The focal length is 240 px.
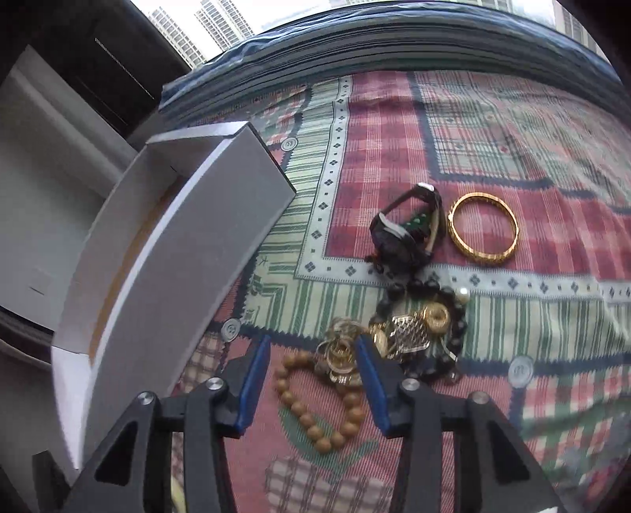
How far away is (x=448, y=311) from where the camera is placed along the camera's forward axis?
0.14 m

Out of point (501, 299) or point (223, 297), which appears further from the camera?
point (223, 297)

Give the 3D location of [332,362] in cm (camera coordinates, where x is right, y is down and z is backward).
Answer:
(1.4, 6.2, -15.9)

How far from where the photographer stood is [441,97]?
0.710ft

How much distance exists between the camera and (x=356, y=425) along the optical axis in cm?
13.9

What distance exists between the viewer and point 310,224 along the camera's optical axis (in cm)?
22.3

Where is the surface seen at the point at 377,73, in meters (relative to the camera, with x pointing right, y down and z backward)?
(0.105, -0.318, -0.280)

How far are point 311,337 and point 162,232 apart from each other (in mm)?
137

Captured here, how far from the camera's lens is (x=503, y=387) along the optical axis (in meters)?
0.11

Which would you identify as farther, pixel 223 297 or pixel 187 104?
pixel 187 104

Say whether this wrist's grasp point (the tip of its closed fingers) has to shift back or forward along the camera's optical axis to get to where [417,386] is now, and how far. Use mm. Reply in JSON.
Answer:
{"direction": "back", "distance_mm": 58}

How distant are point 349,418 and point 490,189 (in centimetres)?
22.3

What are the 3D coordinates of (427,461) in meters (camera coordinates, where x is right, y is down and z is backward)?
(0.029, 0.047, -0.041)

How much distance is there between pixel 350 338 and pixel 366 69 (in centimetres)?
41.3

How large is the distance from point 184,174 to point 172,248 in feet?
0.91

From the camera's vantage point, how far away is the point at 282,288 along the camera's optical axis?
20.6 centimetres

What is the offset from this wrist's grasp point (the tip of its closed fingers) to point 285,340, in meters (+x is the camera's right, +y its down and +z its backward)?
(-0.022, 0.018, -0.059)

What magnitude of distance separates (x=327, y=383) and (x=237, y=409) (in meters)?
0.11

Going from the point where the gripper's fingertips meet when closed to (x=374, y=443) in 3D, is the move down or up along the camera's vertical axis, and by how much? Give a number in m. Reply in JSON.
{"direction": "down", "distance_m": 0.080}

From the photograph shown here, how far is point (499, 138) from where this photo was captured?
0.17 metres

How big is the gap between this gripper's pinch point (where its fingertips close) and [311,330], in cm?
5.5

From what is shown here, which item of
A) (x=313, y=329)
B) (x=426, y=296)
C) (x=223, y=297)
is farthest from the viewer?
(x=223, y=297)

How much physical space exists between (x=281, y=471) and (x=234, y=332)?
13.1 cm

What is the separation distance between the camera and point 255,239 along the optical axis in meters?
0.23

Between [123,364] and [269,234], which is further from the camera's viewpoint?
[269,234]

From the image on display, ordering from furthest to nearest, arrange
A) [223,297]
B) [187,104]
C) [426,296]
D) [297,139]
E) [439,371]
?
[187,104] → [297,139] → [223,297] → [426,296] → [439,371]

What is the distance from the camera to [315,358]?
17.0cm
